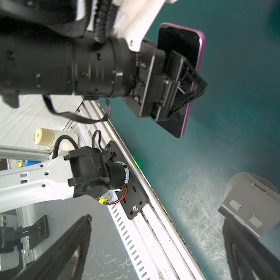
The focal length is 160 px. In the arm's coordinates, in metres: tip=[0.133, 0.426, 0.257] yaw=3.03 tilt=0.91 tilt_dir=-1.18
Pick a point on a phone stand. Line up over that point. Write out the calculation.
Phone stand: pixel (254, 201)
Going straight down, the gripper lands at: (222, 198)
Offset right in the picture ~ 0.051 m
Offset up in the picture ~ 0.003 m
Picture right, in the arm's axes = (cos(yaw), sin(yaw)) = (cos(3.03), sin(3.03)) = (-0.994, 0.111)
Picture up, in the arm's axes = (-sin(yaw), cos(yaw)) = (-0.111, -0.994)
Move = offset right * picture right + offset up * picture up = 0.051 * (-0.994, 0.111) + 0.003 * (-0.111, -0.994) = (-0.051, 0.003) m
Goal = tip + move = (0.133, 0.426) + (-0.051, 0.003) = (0.082, 0.429) m
Distance to move = sqrt((-0.051)**2 + 0.003**2) = 0.051 m
Already lined up (within 0.02 m)? 0.051 >= 0.02, so no
